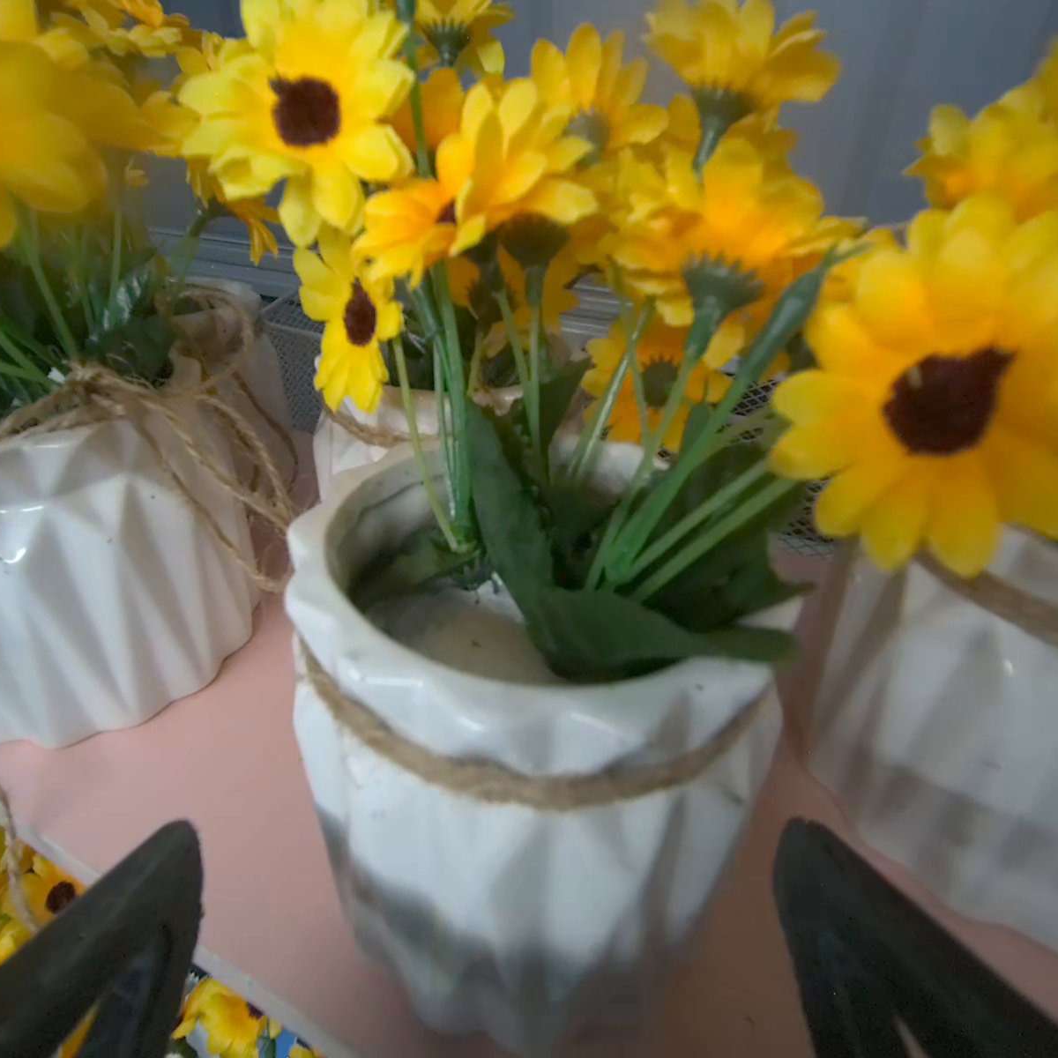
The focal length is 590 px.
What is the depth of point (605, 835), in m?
0.082
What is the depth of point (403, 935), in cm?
10.0
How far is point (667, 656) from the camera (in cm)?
8.4
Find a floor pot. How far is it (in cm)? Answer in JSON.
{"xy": [532, 809], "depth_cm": 7.9}
